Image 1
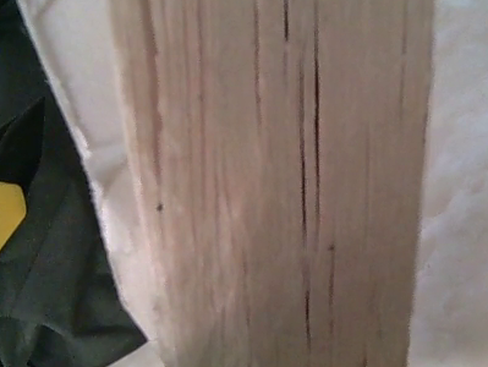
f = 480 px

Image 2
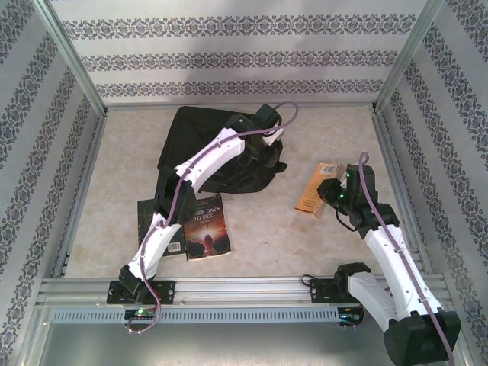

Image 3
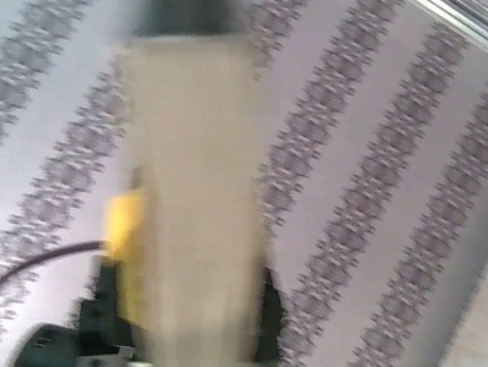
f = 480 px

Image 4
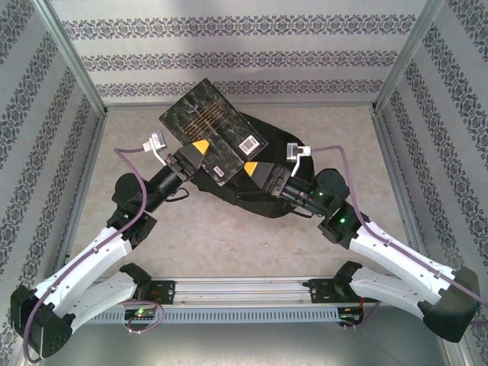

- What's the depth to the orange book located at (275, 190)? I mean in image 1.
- 52 millimetres.
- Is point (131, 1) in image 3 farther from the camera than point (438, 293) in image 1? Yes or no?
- Yes.
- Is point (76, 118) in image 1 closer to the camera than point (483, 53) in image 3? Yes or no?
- Yes.
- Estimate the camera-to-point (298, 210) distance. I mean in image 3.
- 745 millimetres.
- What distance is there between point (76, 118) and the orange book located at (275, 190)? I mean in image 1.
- 31 millimetres.
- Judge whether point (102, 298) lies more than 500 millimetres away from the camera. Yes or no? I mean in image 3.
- No.
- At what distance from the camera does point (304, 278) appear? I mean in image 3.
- 731 millimetres.
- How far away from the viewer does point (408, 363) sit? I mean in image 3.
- 724 millimetres.
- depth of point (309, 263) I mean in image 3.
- 735 millimetres.
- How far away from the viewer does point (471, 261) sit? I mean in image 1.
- 213 millimetres.
